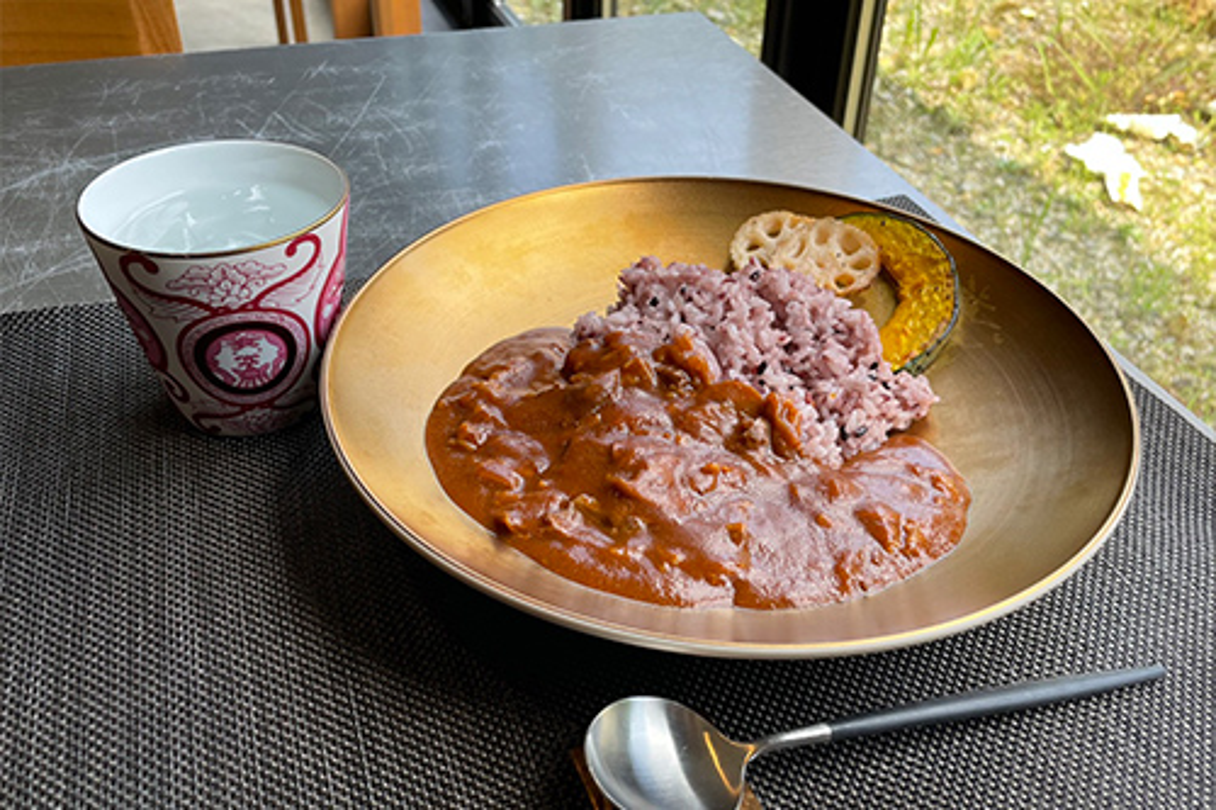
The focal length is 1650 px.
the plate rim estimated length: 21.8cm
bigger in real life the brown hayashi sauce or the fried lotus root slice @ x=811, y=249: the brown hayashi sauce
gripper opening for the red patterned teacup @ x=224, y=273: 10.0cm
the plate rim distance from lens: 44.3cm
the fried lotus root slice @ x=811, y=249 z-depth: 62.4cm
